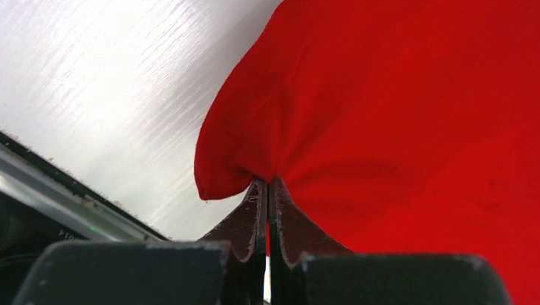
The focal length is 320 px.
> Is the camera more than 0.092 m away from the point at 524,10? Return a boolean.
true
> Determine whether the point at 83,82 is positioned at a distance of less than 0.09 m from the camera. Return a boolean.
false
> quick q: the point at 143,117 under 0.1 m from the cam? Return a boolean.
false
